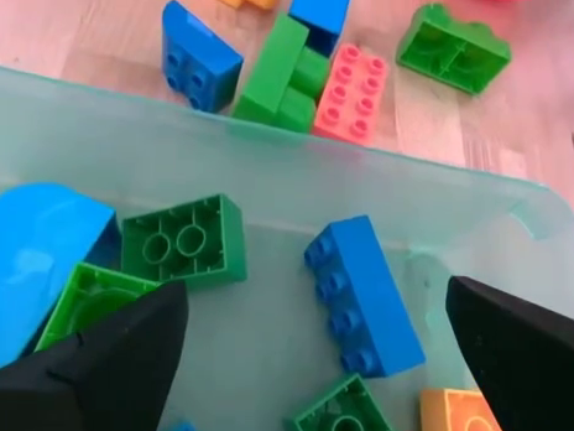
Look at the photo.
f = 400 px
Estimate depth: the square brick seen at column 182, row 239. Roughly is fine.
In camera coordinates, the square brick seen at column 182, row 239 has a depth of 158 millimetres.

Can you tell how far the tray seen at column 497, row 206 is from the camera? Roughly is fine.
From the viewpoint of this photo, the tray seen at column 497, row 206 is 175 millimetres away.

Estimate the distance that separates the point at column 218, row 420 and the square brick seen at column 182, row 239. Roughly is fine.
As the crow flies, the point at column 218, row 420 to the square brick seen at column 182, row 239 is 74 millimetres.

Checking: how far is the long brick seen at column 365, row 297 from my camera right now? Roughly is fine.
The long brick seen at column 365, row 297 has a depth from the camera of 162 millimetres.

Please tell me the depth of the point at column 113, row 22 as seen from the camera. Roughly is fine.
In this image, the depth of the point at column 113, row 22 is roughly 221 millimetres.

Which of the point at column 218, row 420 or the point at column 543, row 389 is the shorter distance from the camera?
In this photo, of the point at column 218, row 420 and the point at column 543, row 389, the one closer to the camera is the point at column 543, row 389.

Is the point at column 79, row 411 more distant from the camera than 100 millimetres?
nope

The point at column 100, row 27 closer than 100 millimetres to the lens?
nope

